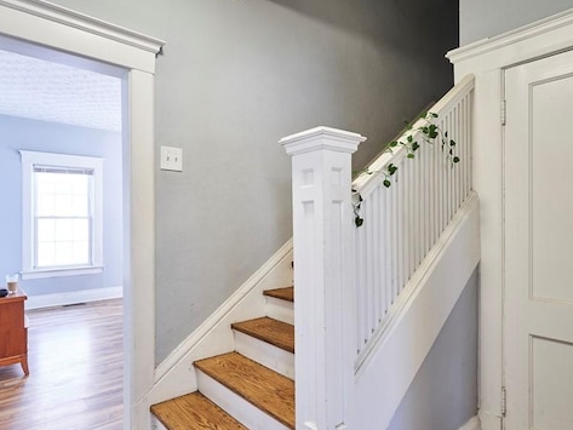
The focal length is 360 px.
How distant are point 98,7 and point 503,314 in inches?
94.3

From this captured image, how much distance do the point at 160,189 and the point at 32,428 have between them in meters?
1.71

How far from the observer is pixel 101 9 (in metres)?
1.62

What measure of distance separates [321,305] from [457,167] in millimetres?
1119

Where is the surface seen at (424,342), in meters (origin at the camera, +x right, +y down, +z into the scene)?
(0.57, 0.53, 1.53)

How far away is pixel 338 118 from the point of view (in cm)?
264

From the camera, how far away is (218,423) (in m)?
1.60

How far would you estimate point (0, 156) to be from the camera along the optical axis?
15.2 ft

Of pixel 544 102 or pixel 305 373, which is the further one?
pixel 544 102

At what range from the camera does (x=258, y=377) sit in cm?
171

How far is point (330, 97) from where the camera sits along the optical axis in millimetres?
2586

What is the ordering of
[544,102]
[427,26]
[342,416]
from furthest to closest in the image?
1. [427,26]
2. [544,102]
3. [342,416]

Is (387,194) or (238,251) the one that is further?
(238,251)

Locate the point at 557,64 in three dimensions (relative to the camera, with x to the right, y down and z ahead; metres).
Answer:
(1.19, -0.66, 1.65)

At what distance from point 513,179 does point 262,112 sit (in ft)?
4.52

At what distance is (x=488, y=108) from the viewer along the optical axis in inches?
73.2

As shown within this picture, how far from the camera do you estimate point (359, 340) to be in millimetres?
1283

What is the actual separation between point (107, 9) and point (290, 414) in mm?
1938

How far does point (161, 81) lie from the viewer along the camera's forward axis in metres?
1.80

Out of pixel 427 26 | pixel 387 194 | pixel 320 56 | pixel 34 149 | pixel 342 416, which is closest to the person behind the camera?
pixel 342 416

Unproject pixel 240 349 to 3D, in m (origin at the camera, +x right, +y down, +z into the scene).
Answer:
(-0.26, 0.75, 2.00)

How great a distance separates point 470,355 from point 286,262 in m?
1.10

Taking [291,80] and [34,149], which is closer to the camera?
[291,80]
